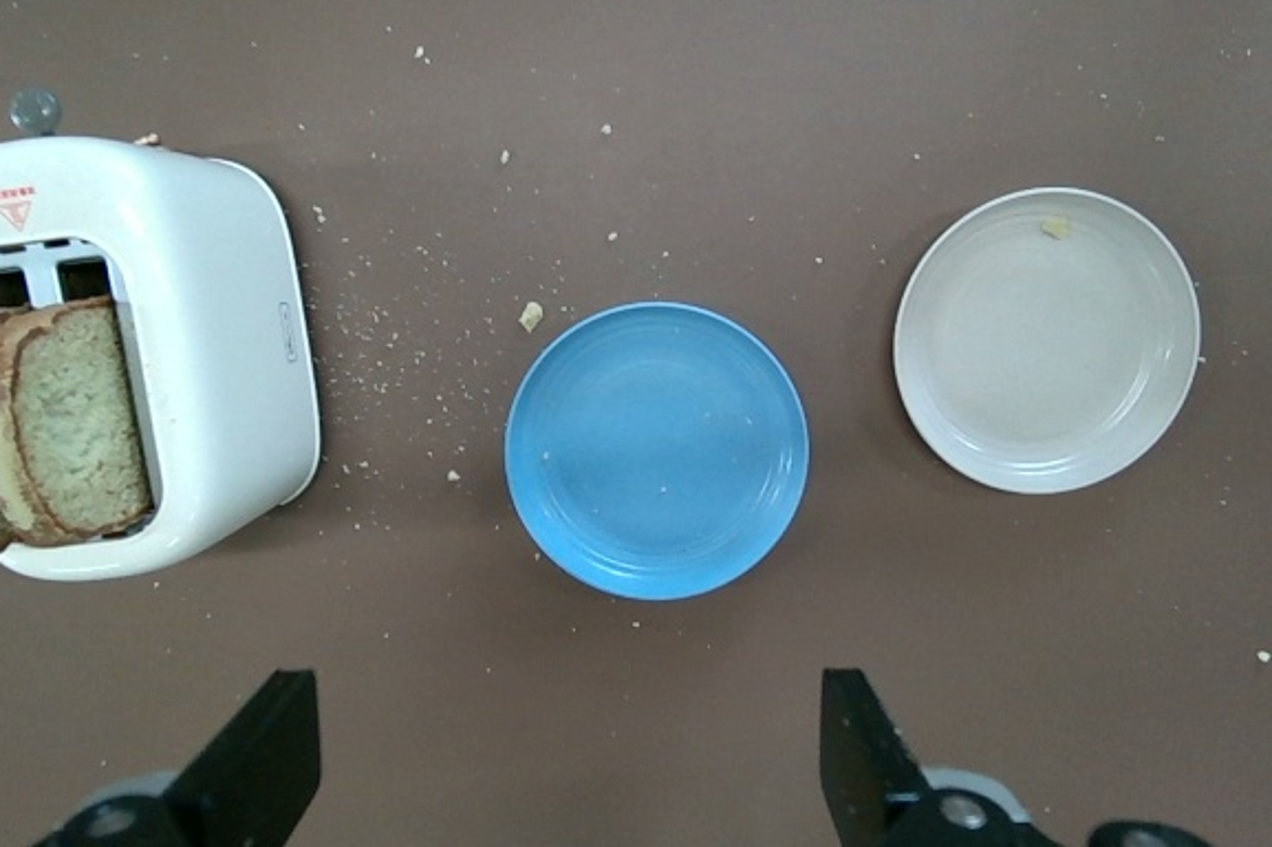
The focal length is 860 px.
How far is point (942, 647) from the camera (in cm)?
59.0
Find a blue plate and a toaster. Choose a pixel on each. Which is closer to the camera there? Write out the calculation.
Blue plate: pixel (655, 426), depth ~ 57.1 cm
Toaster: pixel (34, 221), depth ~ 40.7 cm
Comparison: 40.7 < 57.1
Closer to the camera: toaster
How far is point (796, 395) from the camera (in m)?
0.55
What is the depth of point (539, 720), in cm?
60.2
